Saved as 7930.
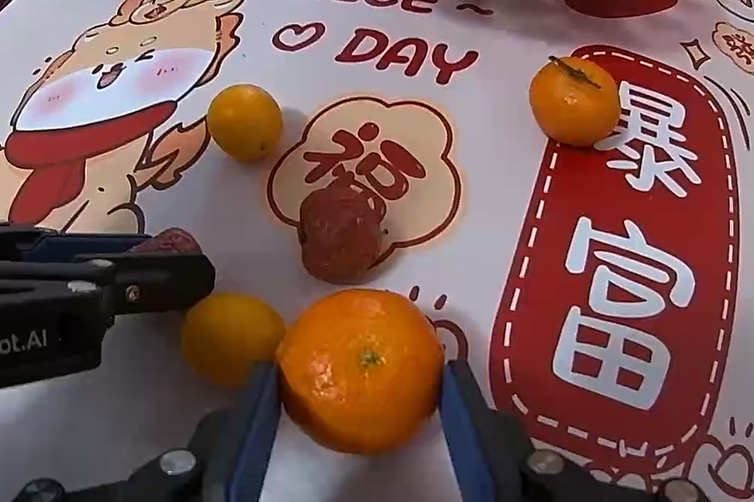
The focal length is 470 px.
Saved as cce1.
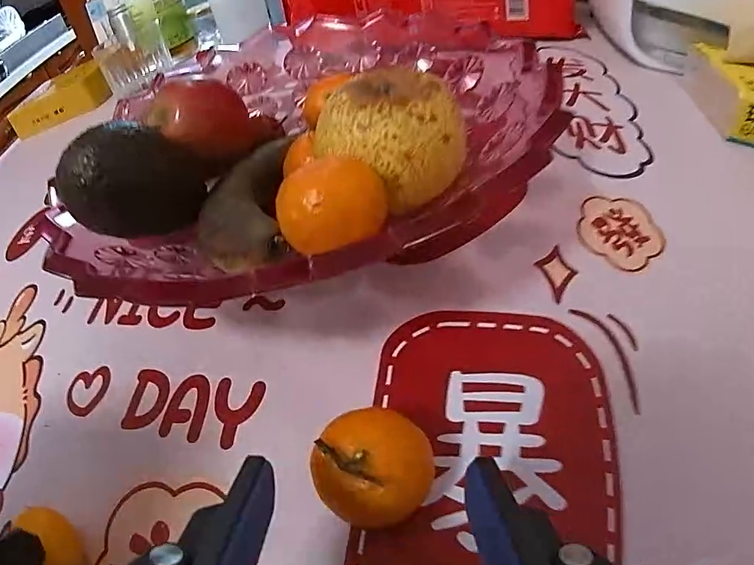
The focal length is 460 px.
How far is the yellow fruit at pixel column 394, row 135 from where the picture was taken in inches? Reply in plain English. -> Somewhere near 6.3 inches.
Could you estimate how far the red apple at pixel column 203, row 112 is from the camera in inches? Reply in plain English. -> Depth: 8.1 inches.
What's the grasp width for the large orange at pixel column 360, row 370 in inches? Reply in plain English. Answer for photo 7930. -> Somewhere near 1.6 inches.
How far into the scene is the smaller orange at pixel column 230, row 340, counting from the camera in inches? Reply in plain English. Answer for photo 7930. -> That's 5.5 inches.
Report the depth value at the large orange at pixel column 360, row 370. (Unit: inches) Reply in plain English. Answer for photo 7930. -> 4.3 inches.
